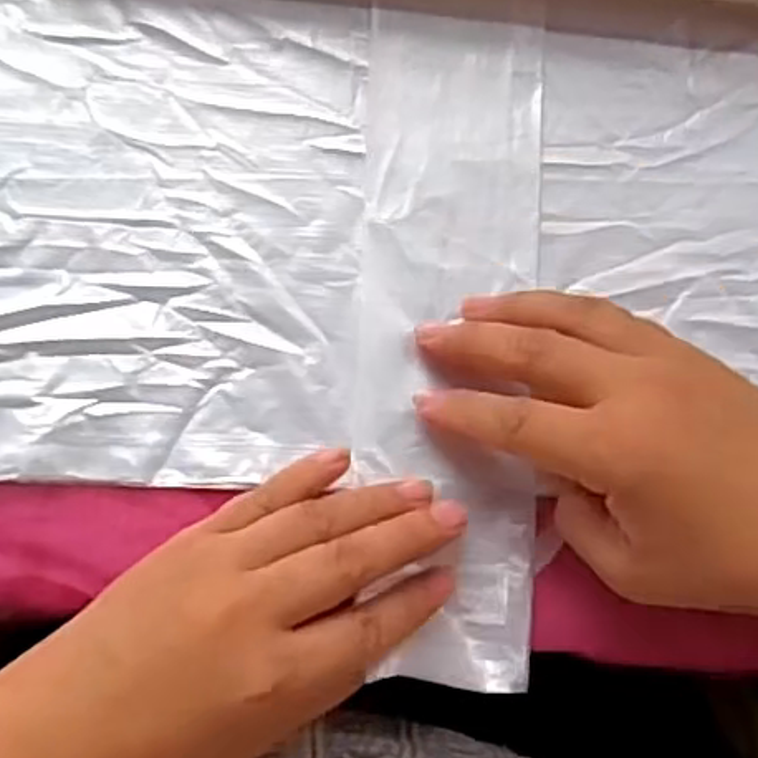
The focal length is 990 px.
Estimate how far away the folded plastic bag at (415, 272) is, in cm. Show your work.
Endpoints: (454, 18), (441, 686)
True span ≈ 23.0 cm
Span in pixels = √((454 - 441)² + (686 - 18)²) = 668 px
Distance = focal length · true span / span in pixels = 990 · 23.0 / 668 = 34.1 cm
